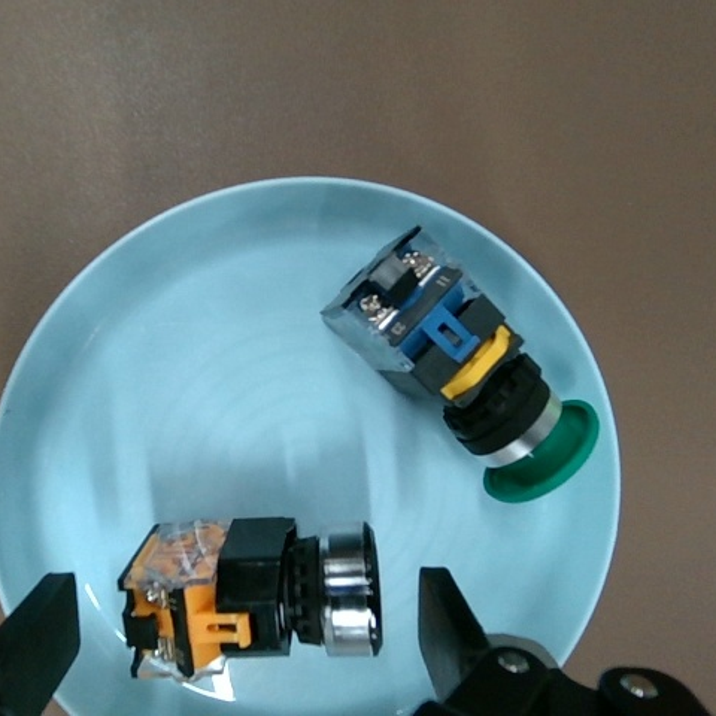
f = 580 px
1. Which half of the frame is the better place to drop a tool that must not touch the part of the light blue plate located at (120, 373), right or left?
right
2. Which side of the orange switch located at (231, 597), left or right in the image, would need padding to protect it from a sideways knock against the green cap located at (555, 461)?
right
3. With x increasing rightward in the image, would sorting the list [the orange switch located at (231, 597), the green cap located at (555, 461)] by descending x leave it unchanged?
no
4. Gust hitting the light blue plate located at (120, 373) on its centre-facing side: would it move left or right in the photo?
left
